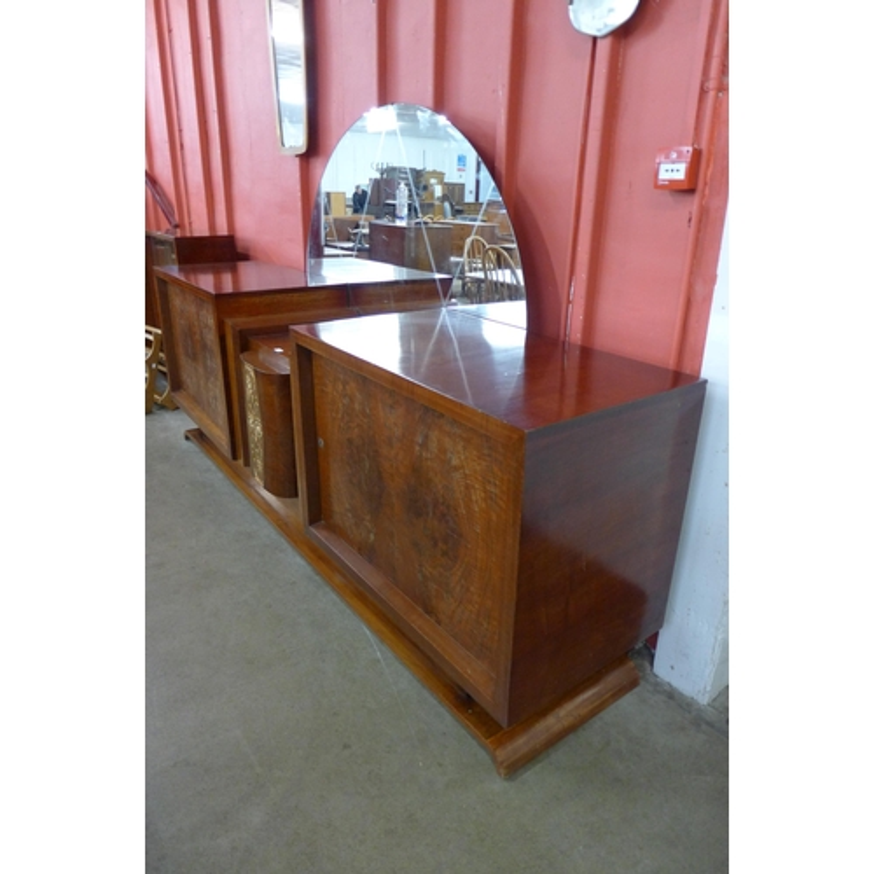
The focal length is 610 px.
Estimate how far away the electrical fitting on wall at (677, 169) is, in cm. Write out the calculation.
Opposite edges: (654, 169), (698, 169)
Real size ≈ 9.2 cm
Size in the image = 698 - 654 = 44 px
Distance from the camera = focal length × real size / size in the image = 610 × 9.2 / 44 = 127.5 cm
